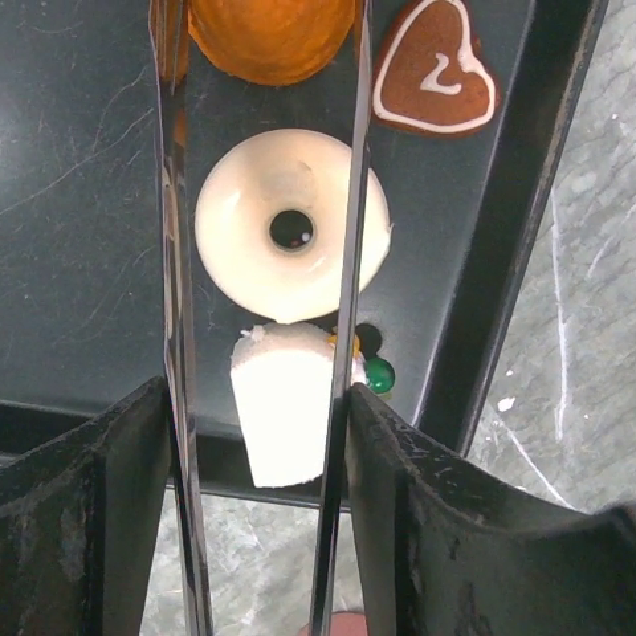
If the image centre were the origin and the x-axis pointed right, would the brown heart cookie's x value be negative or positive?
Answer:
positive
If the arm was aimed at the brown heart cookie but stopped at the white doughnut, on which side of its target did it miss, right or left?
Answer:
left
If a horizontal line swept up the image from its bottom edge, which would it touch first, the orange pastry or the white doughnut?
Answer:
the white doughnut
